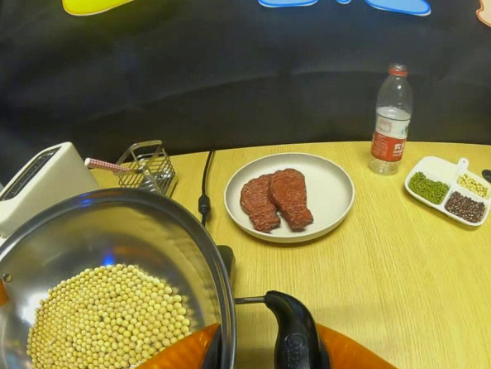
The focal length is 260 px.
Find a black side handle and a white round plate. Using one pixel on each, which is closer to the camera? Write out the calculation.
Black side handle: at (296, 356), depth ≈ 10.1 cm
White round plate: at (329, 184), depth ≈ 44.1 cm
Comparison: 10.1 < 44.1
Closer: black side handle
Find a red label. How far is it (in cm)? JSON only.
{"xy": [388, 147], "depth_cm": 41.0}
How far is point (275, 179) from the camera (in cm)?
42.1
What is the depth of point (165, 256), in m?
0.211
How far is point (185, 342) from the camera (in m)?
0.115
